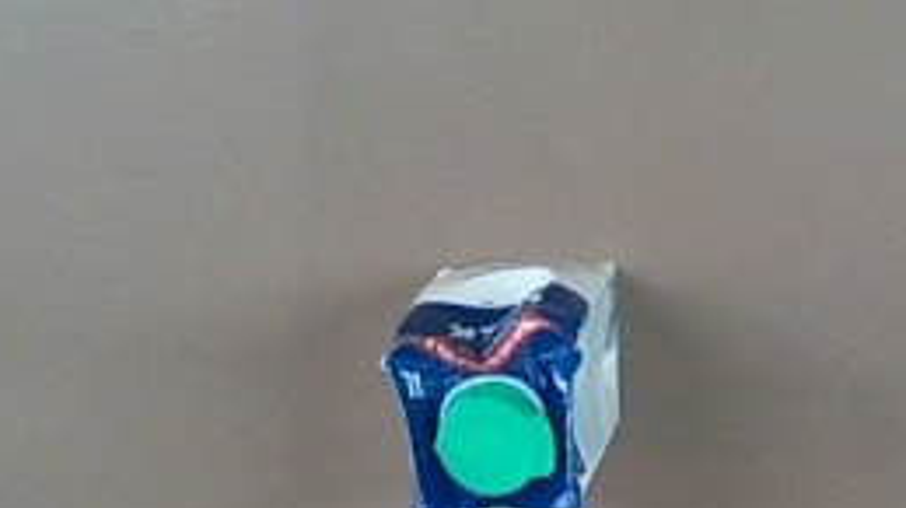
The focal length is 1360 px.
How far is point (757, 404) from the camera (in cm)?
57.9
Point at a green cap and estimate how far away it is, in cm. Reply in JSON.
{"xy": [491, 436], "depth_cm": 38.5}
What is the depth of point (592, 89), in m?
0.55
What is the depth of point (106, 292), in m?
0.57
